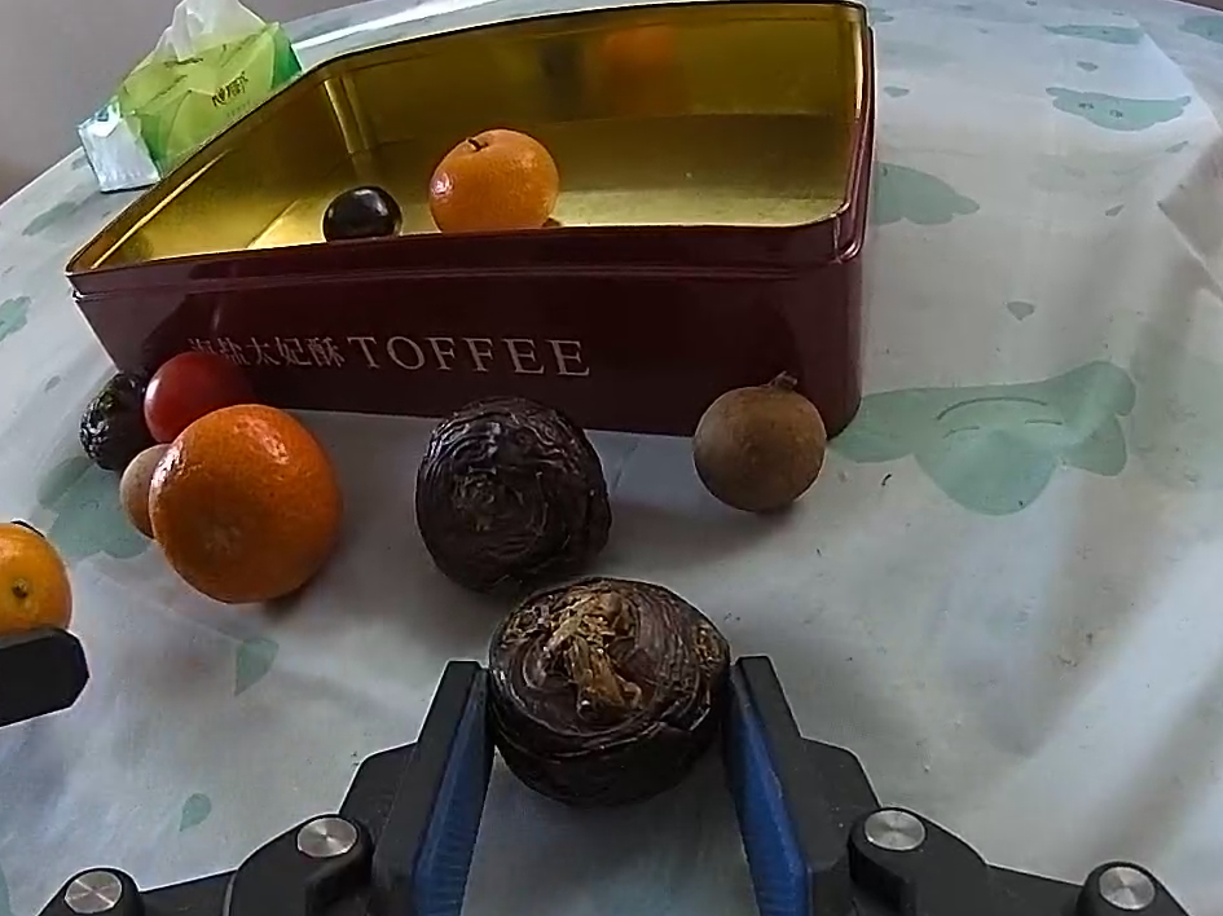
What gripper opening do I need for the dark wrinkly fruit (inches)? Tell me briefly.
1.4 in
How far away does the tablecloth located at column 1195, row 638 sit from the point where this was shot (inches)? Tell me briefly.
Roughly 4.3 in.
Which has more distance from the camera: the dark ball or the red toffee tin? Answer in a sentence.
The dark ball is further.
